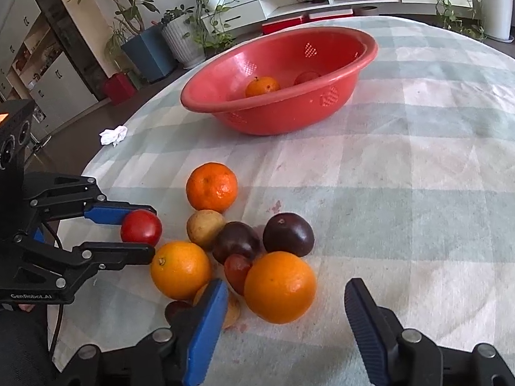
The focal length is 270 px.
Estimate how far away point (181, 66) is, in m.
2.402
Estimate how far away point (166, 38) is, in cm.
203.8
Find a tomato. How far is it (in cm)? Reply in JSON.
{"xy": [140, 226], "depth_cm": 17.2}
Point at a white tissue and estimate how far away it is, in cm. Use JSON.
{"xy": [108, 135], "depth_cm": 35.5}
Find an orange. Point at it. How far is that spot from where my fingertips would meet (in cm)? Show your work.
Where the fingertips would meet: at (286, 290), depth ≈ 12.9 cm
Orange: at (282, 284), depth ≈ 12.3 cm
Ahead = object depth - fingertip depth = 12.3 - 12.9 = -0.6 cm
Right of the fingertips ≈ -0.2 cm
Down from the fingertips ≈ -0.5 cm
Straight-line distance = √(ahead² + right² + down²) = √((-0.6)² + (-0.2)² + (-0.5)²) = 0.8 cm
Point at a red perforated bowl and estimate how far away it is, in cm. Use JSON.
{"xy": [330, 52], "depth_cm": 25.5}
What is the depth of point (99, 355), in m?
0.061
